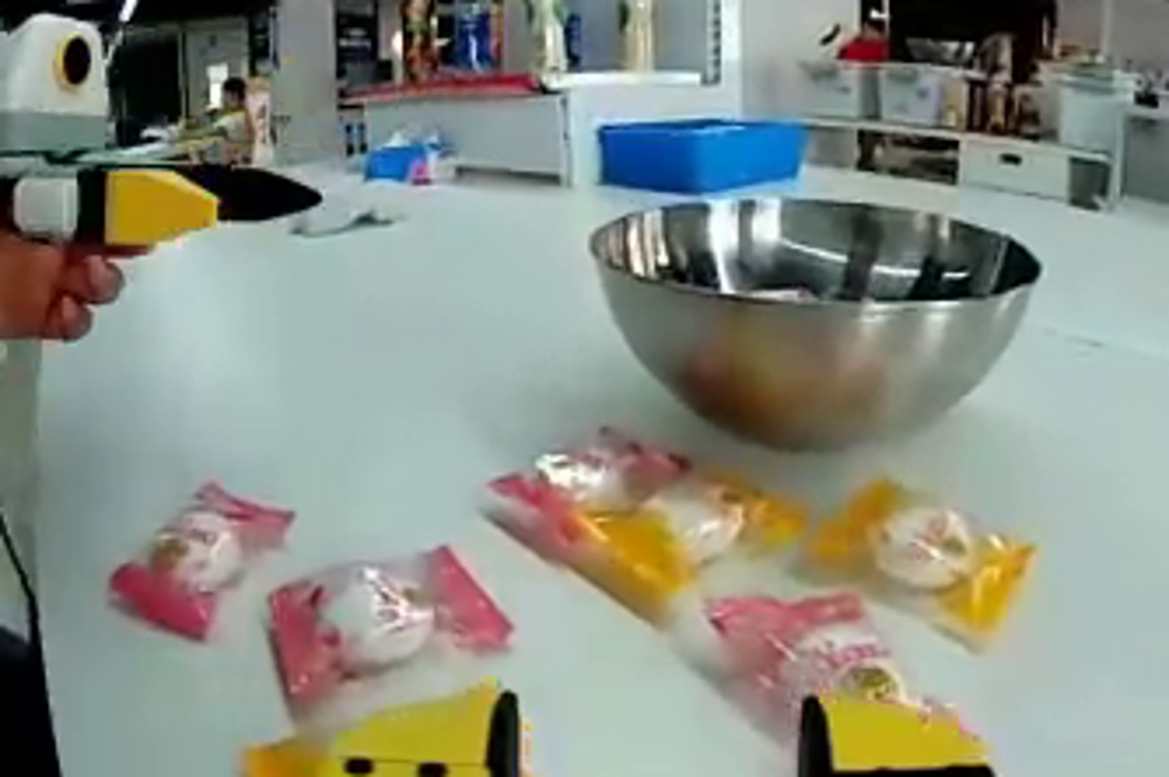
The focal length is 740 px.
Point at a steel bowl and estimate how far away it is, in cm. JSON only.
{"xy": [820, 323], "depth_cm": 23.7}
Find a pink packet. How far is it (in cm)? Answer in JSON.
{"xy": [208, 547], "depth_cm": 22.1}
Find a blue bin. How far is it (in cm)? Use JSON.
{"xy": [687, 155], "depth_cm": 96.2}
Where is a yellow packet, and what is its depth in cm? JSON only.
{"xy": [890, 540], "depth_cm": 23.2}
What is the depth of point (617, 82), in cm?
107.5
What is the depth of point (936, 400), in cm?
27.1
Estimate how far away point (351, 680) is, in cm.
19.0
